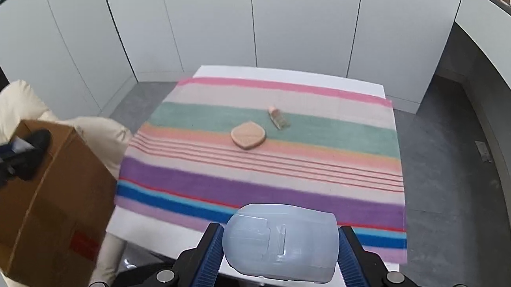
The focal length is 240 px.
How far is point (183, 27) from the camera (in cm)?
105.9
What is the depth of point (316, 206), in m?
0.416
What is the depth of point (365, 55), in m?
1.012
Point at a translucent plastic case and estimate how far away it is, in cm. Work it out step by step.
Position in the image: (278, 244)
Endpoints: (276, 279), (285, 204)
Apparent size = √((285 - 276)² + (279 - 204)²) = 76 px
Physical size ≈ 3.9 cm
Depth = focal length × physical size / apparent size = 240 × 3.9 / 76 = 12.3 cm
